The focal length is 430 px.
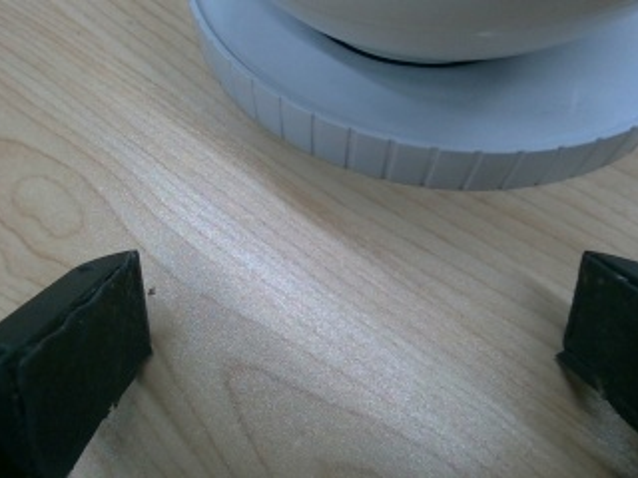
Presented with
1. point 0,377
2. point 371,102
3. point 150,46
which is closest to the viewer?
point 0,377

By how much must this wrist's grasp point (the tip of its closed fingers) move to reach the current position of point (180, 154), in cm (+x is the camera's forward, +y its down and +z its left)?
(0.7, -3.0, 4.7)

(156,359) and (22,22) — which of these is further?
(22,22)

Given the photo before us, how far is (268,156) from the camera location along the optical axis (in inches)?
4.67

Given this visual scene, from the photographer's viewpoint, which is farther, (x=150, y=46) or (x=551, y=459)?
(x=150, y=46)

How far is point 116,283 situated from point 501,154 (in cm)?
8.6

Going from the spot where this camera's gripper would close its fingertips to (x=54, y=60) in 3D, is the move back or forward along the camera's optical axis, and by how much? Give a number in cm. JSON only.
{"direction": "forward", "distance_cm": 2.4}

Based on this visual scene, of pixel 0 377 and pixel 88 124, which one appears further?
pixel 88 124

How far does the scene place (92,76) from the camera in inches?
5.23

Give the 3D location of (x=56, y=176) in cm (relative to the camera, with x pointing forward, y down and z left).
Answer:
(11.6, -1.7, 7.0)

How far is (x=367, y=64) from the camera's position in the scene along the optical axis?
0.116m

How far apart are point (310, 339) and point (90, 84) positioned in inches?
4.07

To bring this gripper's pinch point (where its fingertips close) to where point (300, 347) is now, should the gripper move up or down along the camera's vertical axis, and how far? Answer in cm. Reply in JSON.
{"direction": "down", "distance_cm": 1.7}

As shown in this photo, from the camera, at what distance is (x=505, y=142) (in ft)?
0.337

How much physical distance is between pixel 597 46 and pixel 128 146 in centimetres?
13.2

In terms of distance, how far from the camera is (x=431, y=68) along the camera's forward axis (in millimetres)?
115

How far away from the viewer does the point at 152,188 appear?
0.374 feet

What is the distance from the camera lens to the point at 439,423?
3.45 inches

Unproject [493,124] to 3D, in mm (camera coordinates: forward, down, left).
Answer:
(106, -28, -43)

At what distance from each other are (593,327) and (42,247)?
0.397ft

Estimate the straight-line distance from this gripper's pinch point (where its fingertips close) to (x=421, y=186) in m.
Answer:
0.027

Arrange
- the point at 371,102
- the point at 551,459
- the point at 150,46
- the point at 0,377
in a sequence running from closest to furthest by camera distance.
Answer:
the point at 0,377 → the point at 551,459 → the point at 371,102 → the point at 150,46

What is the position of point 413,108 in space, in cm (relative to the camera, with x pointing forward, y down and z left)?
(10.9, -3.3, -2.4)

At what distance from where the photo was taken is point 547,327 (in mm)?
96

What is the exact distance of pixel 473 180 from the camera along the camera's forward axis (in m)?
0.109

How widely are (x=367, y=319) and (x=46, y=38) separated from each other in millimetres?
138
